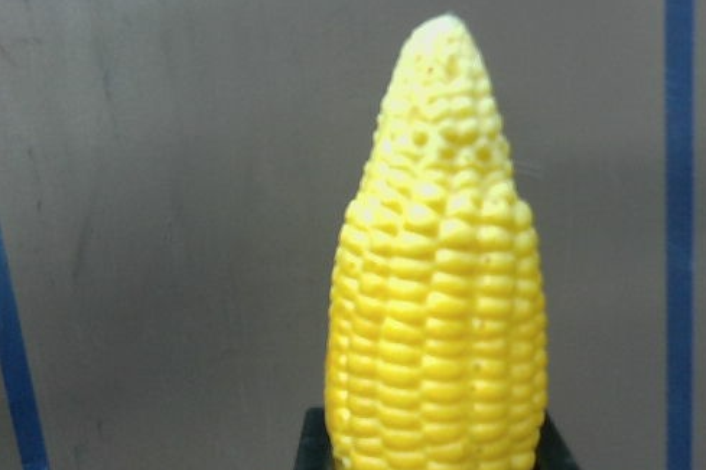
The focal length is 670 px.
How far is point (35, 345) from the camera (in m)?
0.235
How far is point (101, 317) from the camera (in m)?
0.234
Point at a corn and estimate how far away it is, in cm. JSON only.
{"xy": [435, 319], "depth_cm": 11.7}
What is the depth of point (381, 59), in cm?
22.0
